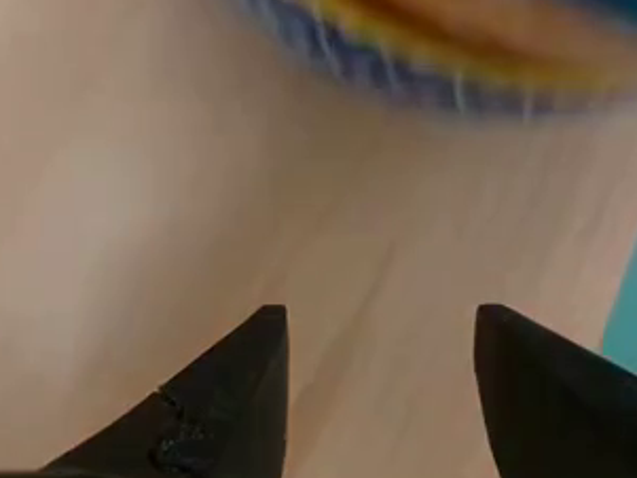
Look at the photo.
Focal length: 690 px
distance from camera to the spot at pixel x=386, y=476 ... 5in
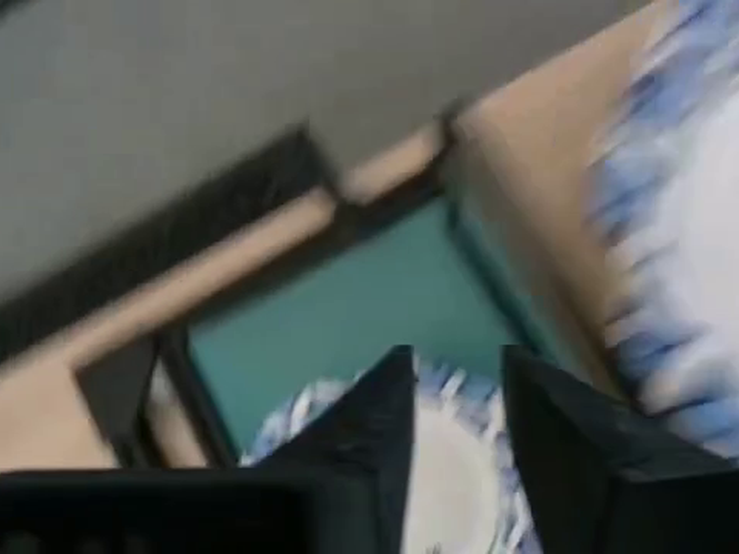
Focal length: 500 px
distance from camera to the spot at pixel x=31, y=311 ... 25in
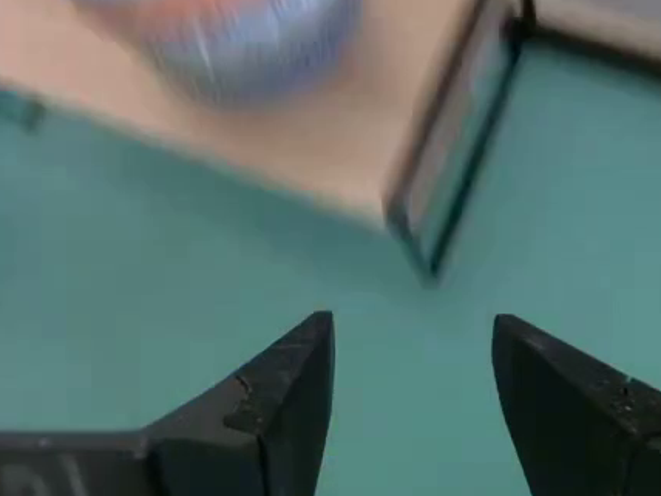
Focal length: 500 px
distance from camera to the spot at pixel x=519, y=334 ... 3in
